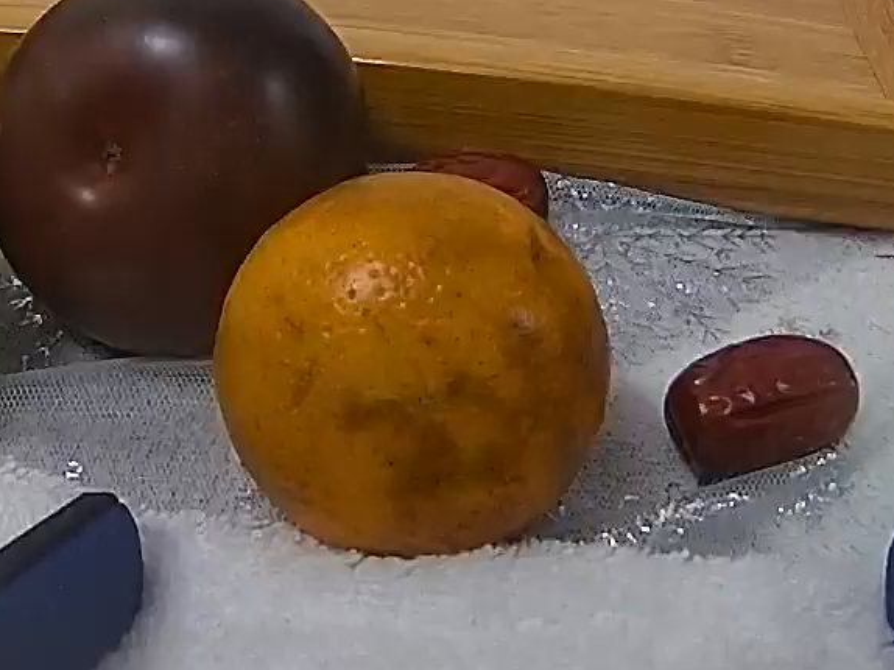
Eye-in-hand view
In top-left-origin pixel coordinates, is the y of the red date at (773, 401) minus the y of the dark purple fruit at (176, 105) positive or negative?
positive
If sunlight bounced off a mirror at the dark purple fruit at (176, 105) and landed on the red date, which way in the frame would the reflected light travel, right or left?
right
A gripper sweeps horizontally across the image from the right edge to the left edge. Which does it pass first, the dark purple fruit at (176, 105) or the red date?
the red date
